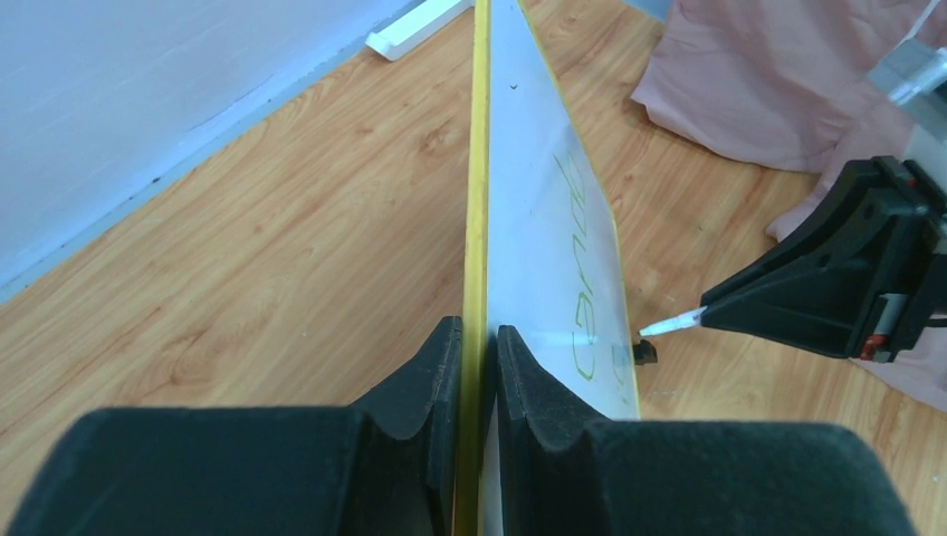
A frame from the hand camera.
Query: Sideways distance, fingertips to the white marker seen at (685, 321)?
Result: right by 13.5 cm
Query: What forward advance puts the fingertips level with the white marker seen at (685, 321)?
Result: 10.3 cm
